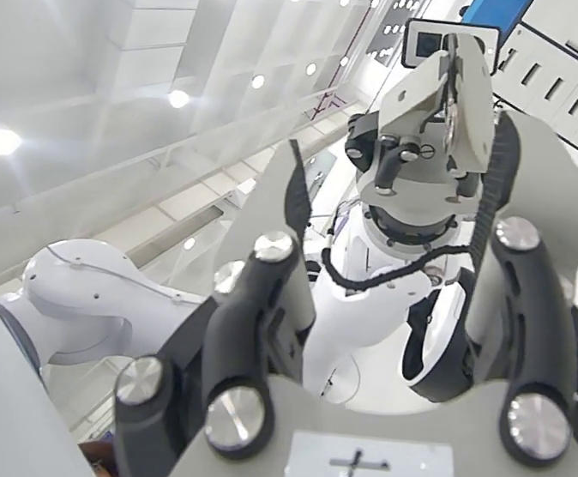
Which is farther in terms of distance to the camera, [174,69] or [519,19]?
[174,69]

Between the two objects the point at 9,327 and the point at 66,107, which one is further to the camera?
the point at 66,107

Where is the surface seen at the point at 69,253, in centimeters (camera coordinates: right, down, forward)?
(-27.6, 1.6, 58.7)

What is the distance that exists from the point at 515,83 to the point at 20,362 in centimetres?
217.0

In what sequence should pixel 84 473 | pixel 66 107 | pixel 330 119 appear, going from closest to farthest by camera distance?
pixel 84 473 → pixel 66 107 → pixel 330 119

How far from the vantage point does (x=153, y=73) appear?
3.88m

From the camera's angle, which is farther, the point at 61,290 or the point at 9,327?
the point at 61,290

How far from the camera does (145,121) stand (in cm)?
435.9

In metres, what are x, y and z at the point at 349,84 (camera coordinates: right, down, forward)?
(0.958, -2.398, 6.079)

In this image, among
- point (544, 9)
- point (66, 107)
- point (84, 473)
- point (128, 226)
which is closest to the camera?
point (84, 473)

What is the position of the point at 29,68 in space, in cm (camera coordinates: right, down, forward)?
(-193.8, -125.0, 314.5)

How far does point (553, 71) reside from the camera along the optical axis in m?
1.72

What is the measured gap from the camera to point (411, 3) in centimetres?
526.2

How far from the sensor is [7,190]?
12.419 feet

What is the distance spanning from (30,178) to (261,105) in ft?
9.64

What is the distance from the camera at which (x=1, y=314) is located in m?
0.50

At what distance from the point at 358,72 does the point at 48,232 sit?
4.46 m

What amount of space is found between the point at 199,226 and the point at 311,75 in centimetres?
272.8

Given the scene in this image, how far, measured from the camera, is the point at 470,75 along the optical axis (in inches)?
5.54

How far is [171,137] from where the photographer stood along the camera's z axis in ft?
15.86

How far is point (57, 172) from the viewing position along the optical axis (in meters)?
4.03

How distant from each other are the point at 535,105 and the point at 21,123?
3.73 m

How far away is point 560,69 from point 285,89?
4.47 metres
